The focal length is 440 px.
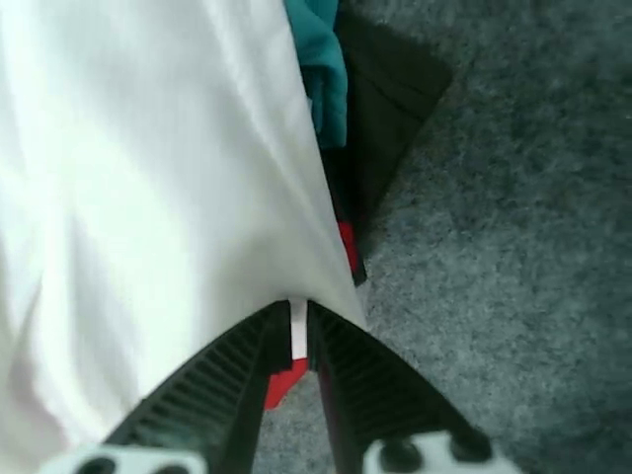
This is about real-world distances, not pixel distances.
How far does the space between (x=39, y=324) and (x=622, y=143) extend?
0.182 metres

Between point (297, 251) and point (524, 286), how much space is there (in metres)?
0.095

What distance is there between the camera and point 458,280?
0.168m

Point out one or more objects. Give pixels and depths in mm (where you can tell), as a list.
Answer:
- red shirt (349,242): 146 mm
- white shirt (147,177)

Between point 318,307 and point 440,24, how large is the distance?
0.327 ft

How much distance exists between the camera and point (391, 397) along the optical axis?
9.0cm

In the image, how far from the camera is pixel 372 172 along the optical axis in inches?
5.98

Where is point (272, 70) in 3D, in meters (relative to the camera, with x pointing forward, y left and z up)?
(0.104, 0.010, 0.039)

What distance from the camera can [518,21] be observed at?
143mm

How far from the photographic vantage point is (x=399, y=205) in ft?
0.534

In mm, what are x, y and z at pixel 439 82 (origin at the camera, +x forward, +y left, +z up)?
(141, -40, 49)

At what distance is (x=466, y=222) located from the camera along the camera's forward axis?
0.533 feet

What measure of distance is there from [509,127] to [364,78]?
0.053 m

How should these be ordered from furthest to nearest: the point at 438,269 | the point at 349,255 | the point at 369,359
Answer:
the point at 438,269, the point at 349,255, the point at 369,359

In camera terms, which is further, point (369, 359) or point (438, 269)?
point (438, 269)

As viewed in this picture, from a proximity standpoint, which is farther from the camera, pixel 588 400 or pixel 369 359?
pixel 588 400

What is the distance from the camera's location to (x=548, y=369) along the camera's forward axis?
0.172 m

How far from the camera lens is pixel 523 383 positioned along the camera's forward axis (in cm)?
17.4
